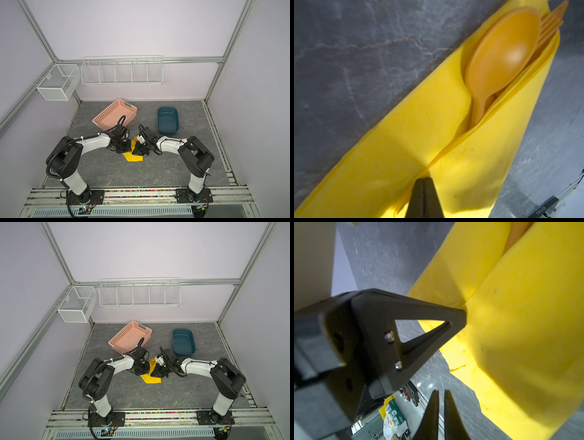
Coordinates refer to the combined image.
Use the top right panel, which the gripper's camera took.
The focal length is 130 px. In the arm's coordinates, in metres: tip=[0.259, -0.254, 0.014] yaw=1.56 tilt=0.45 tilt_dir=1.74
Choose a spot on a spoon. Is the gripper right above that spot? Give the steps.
Spoon: at (502, 52)
Spot straight below the gripper: (417, 183)
Gap right in the picture ≈ 0.047 m
Gap up in the picture ≈ 0.085 m
Picture right, in the arm's axes = (cos(yaw), sin(yaw)) = (cos(1.56), sin(1.56)) = (0.011, 1.000)
Picture up, in the arm's axes = (-sin(yaw), cos(yaw)) = (-1.000, 0.011)
Move = gap right · picture right + gap up · picture up = 0.047 · (0.011, 1.000) + 0.085 · (-1.000, 0.011) = (-0.084, 0.048) m
New position = tip + move = (0.259, -0.254) + (-0.084, 0.048) = (0.175, -0.206) m
Distance to move = √((-0.084)² + 0.048²) = 0.097 m
Lined up (within 0.02 m)? 0.097 ≥ 0.02, so no
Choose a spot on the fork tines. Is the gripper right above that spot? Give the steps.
Fork tines: at (552, 24)
Spot straight below the gripper: (417, 183)
Gap right in the picture ≈ 0.089 m
Gap up in the picture ≈ 0.100 m
Picture right, in the arm's axes = (cos(yaw), sin(yaw)) = (cos(1.56), sin(1.56)) = (0.011, 1.000)
Picture up, in the arm's axes = (-sin(yaw), cos(yaw)) = (-1.000, 0.011)
Move = gap right · picture right + gap up · picture up = 0.089 · (0.011, 1.000) + 0.100 · (-1.000, 0.011) = (-0.099, 0.090) m
New position = tip + move = (0.259, -0.254) + (-0.099, 0.090) = (0.160, -0.164) m
Distance to move = √((-0.099)² + 0.090²) = 0.134 m
Lined up (within 0.02 m)? 0.134 ≥ 0.02, so no
